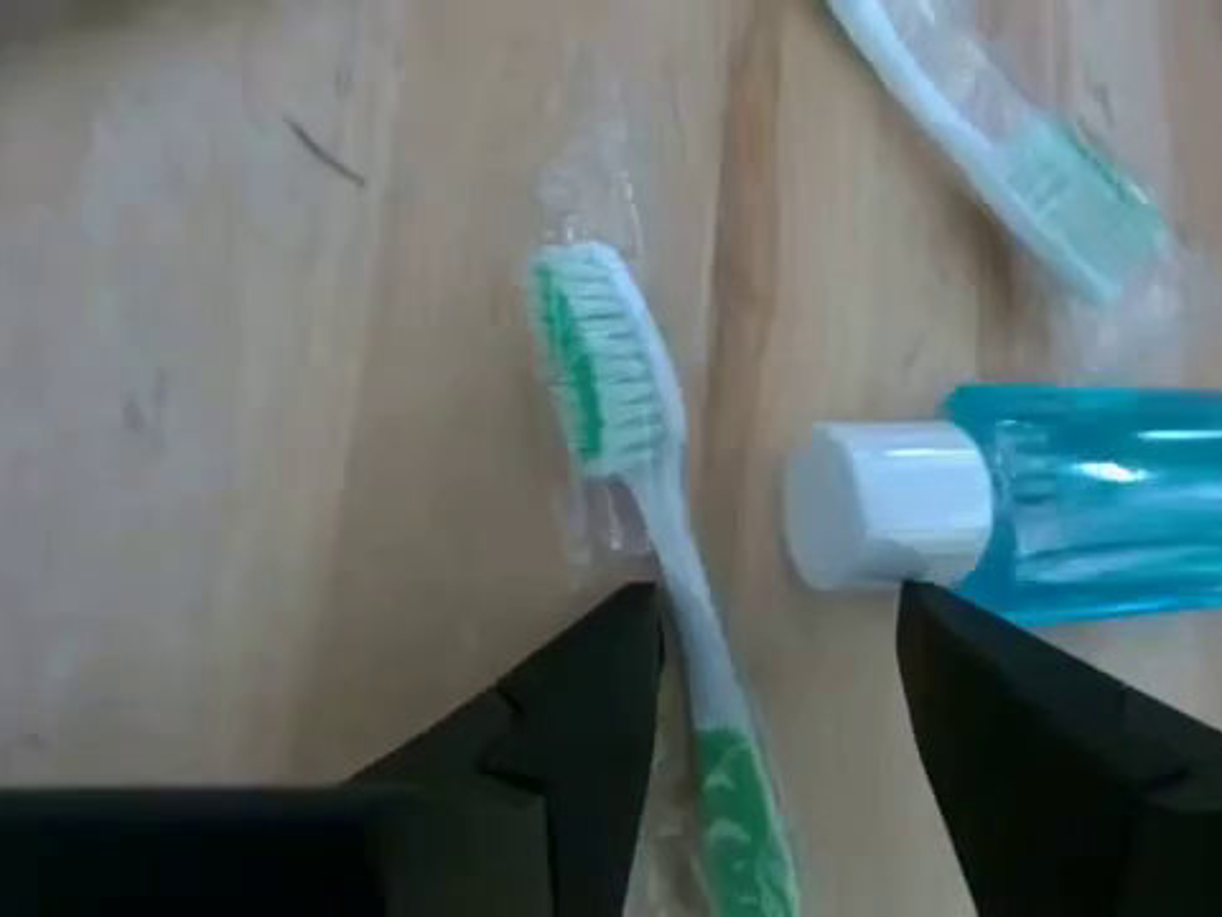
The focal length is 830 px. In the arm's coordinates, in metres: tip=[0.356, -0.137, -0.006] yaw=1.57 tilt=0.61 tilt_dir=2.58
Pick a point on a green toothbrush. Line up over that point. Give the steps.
Green toothbrush: pixel (640, 485)
Where the gripper would land: (773, 611)
Error right in the picture ≈ -0.021 m
Error up in the picture ≈ 0.015 m
Picture right, in the arm's axes = (cos(yaw), sin(yaw)) = (cos(1.57), sin(1.57)) = (0.001, 1.000)
Picture up, in the arm's axes = (-sin(yaw), cos(yaw)) = (-1.000, 0.001)
Move = error right × picture right + error up × picture up = -0.021 × (0.001, 1.000) + 0.015 × (-1.000, 0.001) = (-0.015, -0.021) m
New position = tip + move = (0.356, -0.137) + (-0.015, -0.021) = (0.341, -0.158) m
Distance to move = √((-0.015)² + (-0.021)²) = 0.026 m
Lined up to begin with (within 0.02 m)? 0.026 ≥ 0.02, so no
